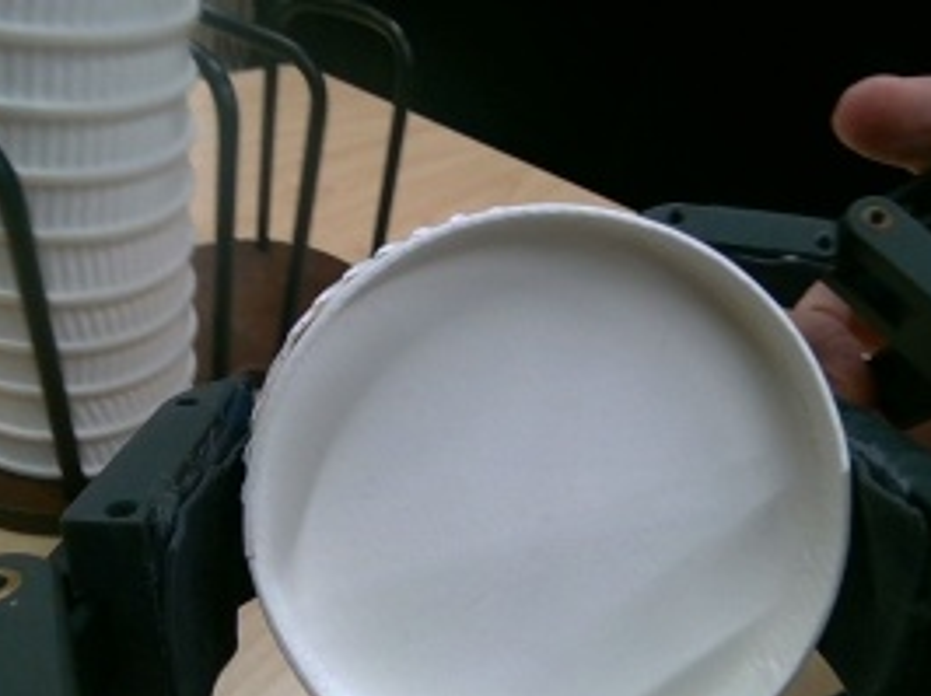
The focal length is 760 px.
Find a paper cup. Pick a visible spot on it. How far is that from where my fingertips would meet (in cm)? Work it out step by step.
Where the fingertips would meet: pixel (488, 470), depth ~ 11.4 cm
Paper cup: pixel (551, 498), depth ~ 9.0 cm
Forward = object depth - fingertip depth = 9.0 - 11.4 = -2.4 cm
Right of the fingertips ~ 0.5 cm
Down from the fingertips ~ 0.2 cm
Straight-line distance = sqrt(forward**2 + right**2 + down**2) = sqrt((-2.4)**2 + 0.5**2 + 0.2**2) = 2.5 cm
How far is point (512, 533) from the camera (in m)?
0.090
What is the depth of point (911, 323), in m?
0.134
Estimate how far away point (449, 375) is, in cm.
8.9
